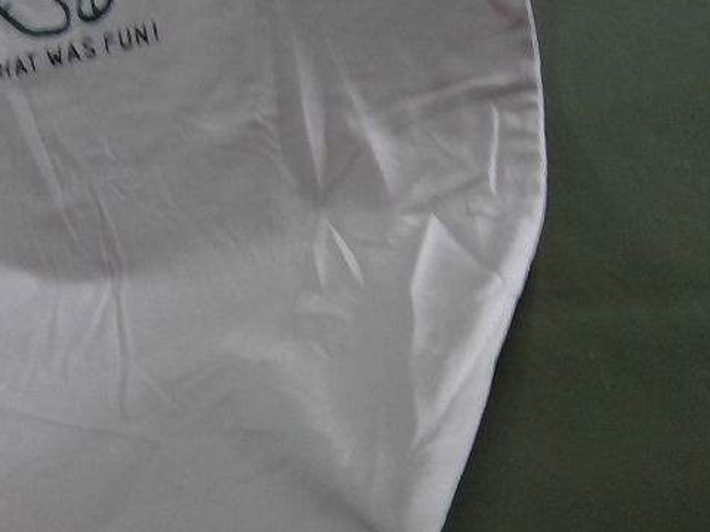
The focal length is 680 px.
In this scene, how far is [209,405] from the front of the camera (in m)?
0.324

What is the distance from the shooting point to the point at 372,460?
9.04 inches

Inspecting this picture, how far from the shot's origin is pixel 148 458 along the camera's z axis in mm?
331

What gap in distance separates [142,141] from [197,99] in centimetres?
3.8

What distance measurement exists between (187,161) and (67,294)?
102 millimetres

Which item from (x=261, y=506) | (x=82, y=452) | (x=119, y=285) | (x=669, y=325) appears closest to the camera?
(x=261, y=506)

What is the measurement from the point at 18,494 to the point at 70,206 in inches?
5.83

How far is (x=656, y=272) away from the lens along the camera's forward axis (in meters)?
0.298

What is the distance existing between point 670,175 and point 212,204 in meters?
0.218

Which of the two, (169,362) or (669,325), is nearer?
(669,325)

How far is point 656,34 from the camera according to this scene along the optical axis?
0.929 ft

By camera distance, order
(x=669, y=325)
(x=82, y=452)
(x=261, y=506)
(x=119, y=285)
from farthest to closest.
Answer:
(x=119, y=285) > (x=82, y=452) > (x=669, y=325) > (x=261, y=506)

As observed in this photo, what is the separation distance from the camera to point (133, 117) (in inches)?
14.04

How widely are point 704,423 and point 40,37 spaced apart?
0.378 meters

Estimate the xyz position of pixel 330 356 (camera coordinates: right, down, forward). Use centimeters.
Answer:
(-1.0, 3.9, 29.5)

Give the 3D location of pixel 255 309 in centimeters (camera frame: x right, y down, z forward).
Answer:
(-4.9, 2.1, 33.5)

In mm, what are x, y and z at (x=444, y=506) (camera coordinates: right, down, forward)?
(25, 66, 191)

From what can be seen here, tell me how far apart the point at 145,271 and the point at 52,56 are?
125 millimetres

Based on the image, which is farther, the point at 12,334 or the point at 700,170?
the point at 12,334

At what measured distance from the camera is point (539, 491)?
32.7 centimetres

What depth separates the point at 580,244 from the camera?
1.000ft

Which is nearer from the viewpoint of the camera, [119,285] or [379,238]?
[379,238]

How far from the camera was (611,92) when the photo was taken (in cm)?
29.1
